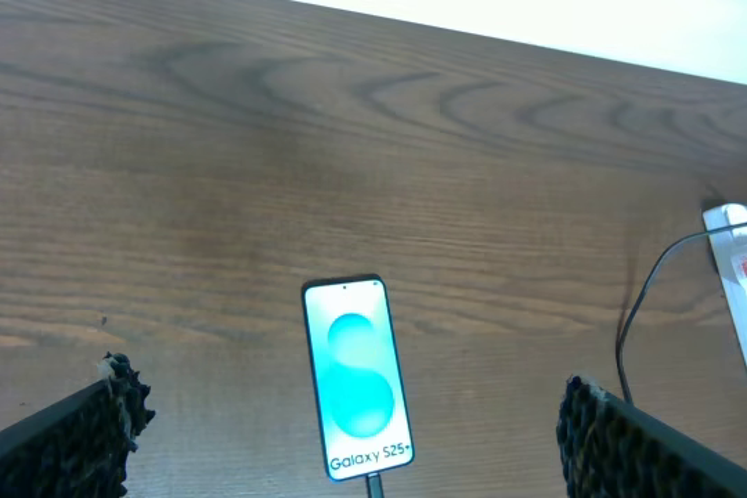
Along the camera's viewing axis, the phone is 38.0cm out.
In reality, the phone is 7.3cm wide.
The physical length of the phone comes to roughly 15.9cm.
